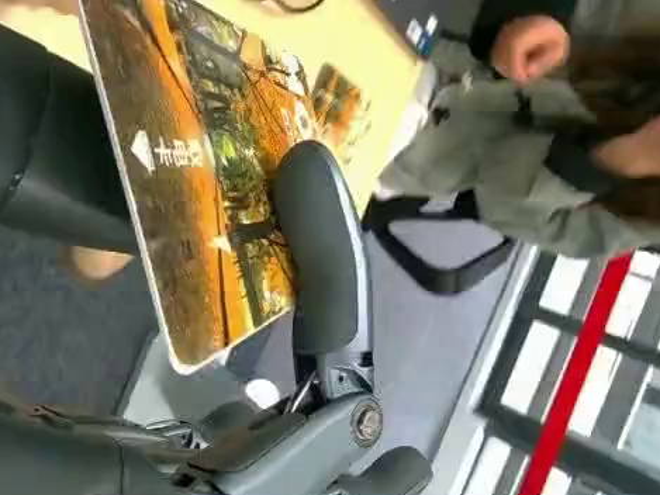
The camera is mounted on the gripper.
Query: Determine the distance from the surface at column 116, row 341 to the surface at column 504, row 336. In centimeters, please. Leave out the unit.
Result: 253.4
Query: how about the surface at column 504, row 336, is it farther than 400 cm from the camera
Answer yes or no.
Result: No
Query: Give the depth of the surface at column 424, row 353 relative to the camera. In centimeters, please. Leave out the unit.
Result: 276.1
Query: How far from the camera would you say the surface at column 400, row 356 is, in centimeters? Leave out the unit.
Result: 256.1
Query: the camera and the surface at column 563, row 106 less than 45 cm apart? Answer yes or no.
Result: No
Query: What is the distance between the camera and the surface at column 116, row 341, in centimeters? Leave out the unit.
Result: 138.9
